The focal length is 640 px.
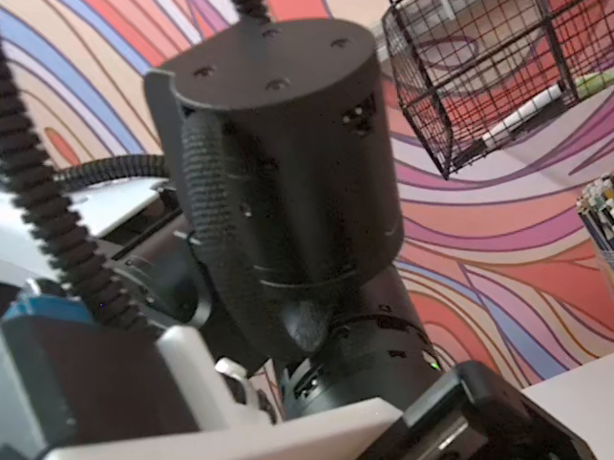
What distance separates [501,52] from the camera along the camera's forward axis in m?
0.59

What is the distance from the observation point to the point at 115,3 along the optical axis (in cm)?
71.5

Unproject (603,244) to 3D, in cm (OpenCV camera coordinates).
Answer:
(25.1, 1.0, 51.3)

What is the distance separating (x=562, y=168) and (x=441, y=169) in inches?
7.50

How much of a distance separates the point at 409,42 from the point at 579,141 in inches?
7.65

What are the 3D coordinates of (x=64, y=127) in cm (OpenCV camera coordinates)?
(-24.9, -9.3, 78.5)

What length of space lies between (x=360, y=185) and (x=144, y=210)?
0.14m

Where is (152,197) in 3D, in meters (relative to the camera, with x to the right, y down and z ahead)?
(-0.064, -0.010, 0.305)

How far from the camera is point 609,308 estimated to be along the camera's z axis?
26.75 inches

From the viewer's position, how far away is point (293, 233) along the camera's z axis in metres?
0.18

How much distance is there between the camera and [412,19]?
610 millimetres

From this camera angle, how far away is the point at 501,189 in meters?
0.67

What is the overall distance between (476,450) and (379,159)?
80 millimetres

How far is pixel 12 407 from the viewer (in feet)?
0.35

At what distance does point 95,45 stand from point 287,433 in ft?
2.20

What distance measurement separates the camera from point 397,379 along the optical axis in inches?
7.12

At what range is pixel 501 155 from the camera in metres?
0.66

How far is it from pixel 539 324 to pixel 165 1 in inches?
19.44
